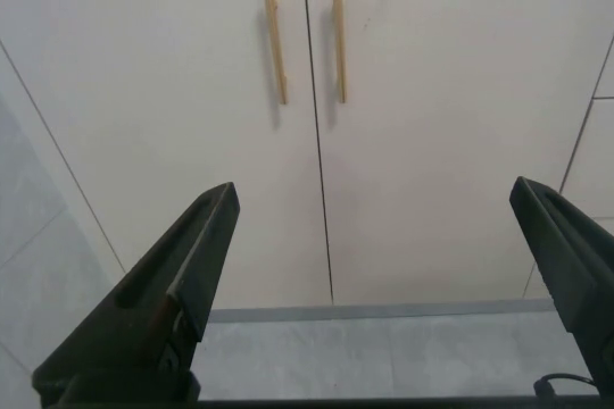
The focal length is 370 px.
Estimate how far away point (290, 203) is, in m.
0.634
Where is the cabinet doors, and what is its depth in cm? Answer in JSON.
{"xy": [441, 136], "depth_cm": 56.5}
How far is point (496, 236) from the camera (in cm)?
68.4
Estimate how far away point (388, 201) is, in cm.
63.4
